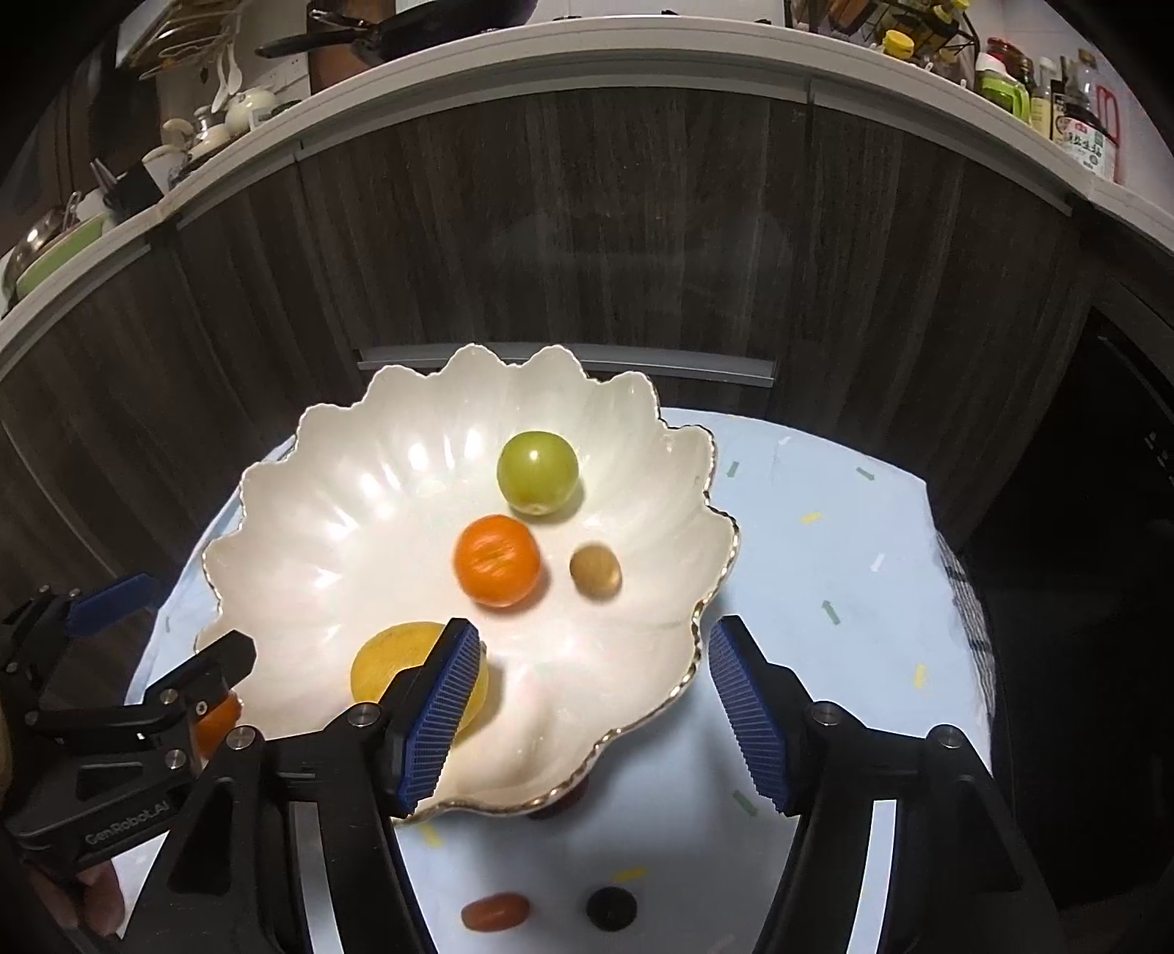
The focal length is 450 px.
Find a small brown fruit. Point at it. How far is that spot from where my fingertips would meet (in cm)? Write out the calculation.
Where the fingertips would meet: at (597, 631), depth ≈ 12.9 cm
Small brown fruit: at (596, 570), depth ≈ 22.7 cm
Ahead = object depth − fingertip depth = 22.7 − 12.9 = 9.8 cm
Right of the fingertips ≈ 0.0 cm
Down from the fingertips ≈ -0.4 cm
Straight-line distance = √(ahead² + right² + down²) = √(9.8² + 0.0² + (-0.4)²) = 9.8 cm
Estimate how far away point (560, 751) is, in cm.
15.7
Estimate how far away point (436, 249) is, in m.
0.451
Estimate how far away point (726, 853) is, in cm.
14.8
